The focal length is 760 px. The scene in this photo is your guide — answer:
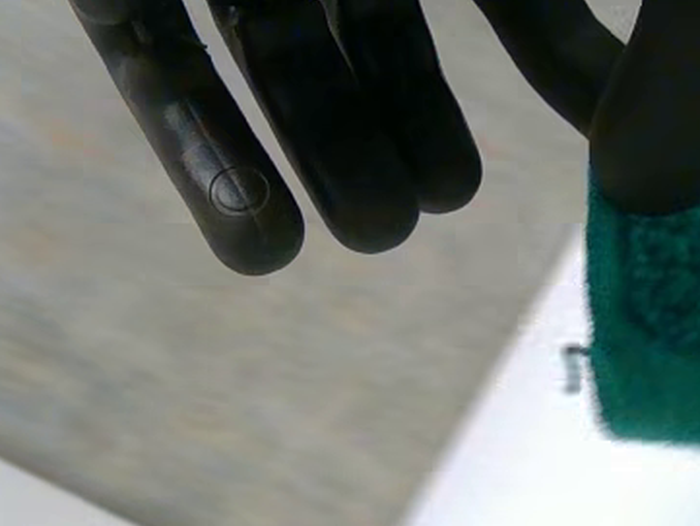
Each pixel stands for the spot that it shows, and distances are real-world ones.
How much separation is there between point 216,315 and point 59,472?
19.2 centimetres

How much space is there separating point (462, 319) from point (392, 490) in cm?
17.8

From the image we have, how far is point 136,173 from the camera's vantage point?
694 mm

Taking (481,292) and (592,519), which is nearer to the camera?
(592,519)

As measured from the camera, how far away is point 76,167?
2.264 feet

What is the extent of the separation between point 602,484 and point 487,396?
268mm

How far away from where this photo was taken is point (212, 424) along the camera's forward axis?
71.6cm

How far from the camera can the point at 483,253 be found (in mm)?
726

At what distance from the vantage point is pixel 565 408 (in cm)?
55.0

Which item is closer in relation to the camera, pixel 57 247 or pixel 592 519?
pixel 592 519

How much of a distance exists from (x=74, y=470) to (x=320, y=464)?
0.215 meters

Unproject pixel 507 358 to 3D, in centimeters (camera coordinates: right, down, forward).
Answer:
(15.1, 9.2, 72.1)

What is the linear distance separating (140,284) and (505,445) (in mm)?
347

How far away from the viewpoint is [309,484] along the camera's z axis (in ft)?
2.389

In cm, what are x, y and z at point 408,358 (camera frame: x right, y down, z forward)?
(5.7, 9.1, 72.8)

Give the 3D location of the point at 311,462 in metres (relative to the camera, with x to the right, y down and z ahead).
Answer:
(-0.035, 0.188, 0.727)

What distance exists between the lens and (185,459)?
0.717 metres

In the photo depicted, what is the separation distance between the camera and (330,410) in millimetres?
725

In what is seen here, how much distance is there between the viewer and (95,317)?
70.1 cm

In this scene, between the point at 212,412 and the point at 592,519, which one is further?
the point at 212,412

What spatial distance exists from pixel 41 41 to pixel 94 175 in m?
0.118
